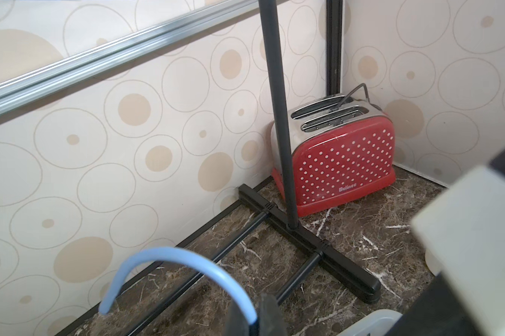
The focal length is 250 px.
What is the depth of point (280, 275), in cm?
52.0
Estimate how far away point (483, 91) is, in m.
0.51
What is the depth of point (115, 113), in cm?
46.1
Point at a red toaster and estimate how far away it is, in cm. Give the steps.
Location: (341, 138)
Edges: (338, 95), (349, 201)
Size in the image = sqrt((349 - 338)^2 + (201 - 95)^2) = 107 px
Actual size ≈ 24.0 cm
Distance = focal length * actual size / size in the image = 250 * 24.0 / 107 = 56.1 cm
